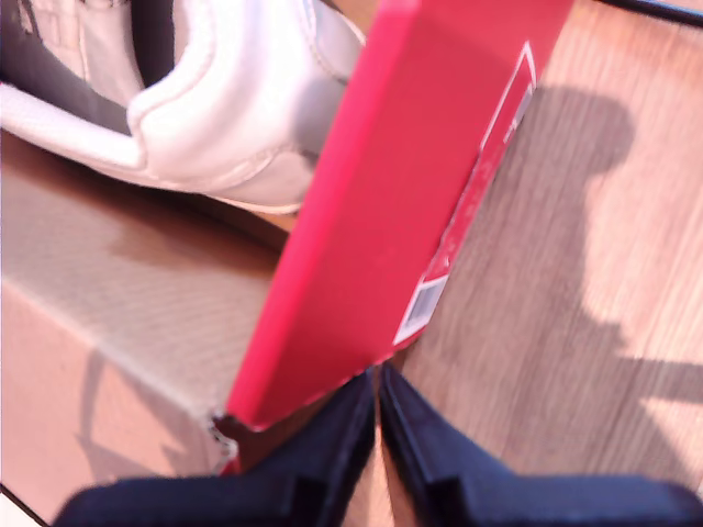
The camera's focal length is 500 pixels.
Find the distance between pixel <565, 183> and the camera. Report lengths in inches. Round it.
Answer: 7 in
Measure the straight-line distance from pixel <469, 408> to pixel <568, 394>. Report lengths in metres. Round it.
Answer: 0.03 m
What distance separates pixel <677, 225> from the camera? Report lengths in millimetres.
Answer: 156 mm
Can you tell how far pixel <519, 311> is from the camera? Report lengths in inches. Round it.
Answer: 7 in
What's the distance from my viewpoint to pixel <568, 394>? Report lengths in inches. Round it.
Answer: 7 in
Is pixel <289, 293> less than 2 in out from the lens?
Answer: nope
